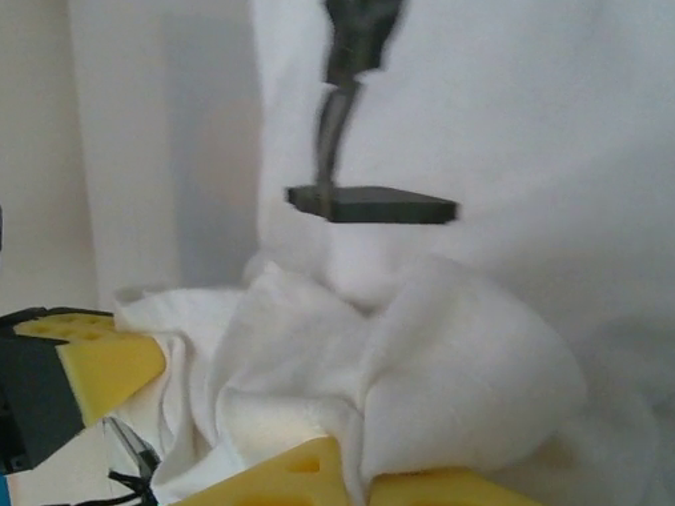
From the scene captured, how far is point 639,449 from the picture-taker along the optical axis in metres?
0.105

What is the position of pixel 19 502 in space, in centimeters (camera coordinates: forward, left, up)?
(68.7, 42.3, -33.2)

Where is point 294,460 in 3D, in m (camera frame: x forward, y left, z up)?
(0.081, 0.007, -0.033)

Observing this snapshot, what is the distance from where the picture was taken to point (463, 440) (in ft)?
0.254

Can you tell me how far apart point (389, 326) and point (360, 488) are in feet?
0.094

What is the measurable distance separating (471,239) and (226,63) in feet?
0.678

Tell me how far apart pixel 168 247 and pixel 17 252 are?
344 millimetres

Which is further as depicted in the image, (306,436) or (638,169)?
(638,169)

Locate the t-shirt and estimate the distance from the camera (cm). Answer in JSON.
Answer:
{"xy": [463, 360], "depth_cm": 8.5}

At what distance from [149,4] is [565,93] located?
355 millimetres

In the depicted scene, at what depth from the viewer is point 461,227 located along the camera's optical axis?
6.06 inches

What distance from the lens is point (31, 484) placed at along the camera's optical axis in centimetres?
69.5

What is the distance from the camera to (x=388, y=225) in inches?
7.05

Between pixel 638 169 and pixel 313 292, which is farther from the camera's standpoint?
pixel 313 292

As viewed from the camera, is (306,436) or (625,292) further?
(625,292)

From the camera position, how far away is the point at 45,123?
65.0 cm

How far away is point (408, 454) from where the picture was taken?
0.075 meters

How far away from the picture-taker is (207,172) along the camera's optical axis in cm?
33.9
